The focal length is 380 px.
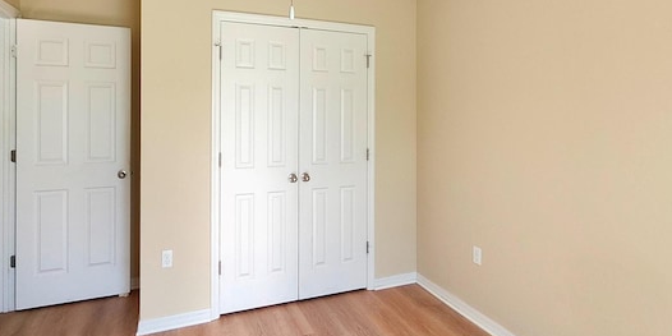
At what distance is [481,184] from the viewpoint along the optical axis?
261 cm

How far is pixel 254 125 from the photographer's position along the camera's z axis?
2653mm

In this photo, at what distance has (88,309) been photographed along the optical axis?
8.57 ft

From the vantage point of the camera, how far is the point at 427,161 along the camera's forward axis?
3.12 meters

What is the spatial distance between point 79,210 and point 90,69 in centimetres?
102

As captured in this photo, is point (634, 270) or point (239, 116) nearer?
point (634, 270)

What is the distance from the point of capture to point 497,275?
2.51 meters

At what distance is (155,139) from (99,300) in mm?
1375

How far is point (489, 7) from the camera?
248 centimetres

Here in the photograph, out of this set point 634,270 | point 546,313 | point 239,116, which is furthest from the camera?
point 239,116

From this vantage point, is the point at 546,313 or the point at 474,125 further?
the point at 474,125

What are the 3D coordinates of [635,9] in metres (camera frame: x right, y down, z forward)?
(1.28, -0.68, 1.74)

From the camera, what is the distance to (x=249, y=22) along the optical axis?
2.58 m

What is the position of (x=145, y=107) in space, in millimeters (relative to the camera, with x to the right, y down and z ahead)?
(-1200, -377, 2318)

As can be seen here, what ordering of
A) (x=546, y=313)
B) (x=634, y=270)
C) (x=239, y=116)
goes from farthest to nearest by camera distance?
1. (x=239, y=116)
2. (x=546, y=313)
3. (x=634, y=270)

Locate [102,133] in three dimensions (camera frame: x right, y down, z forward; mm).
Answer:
(-1710, -253, 2687)

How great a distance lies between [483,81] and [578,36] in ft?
2.08

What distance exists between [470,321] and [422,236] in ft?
2.44

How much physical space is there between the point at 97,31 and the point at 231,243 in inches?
71.0

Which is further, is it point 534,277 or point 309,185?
point 309,185

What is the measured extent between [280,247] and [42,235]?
1.68 metres

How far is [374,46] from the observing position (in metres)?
3.03

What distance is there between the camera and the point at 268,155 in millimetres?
2720
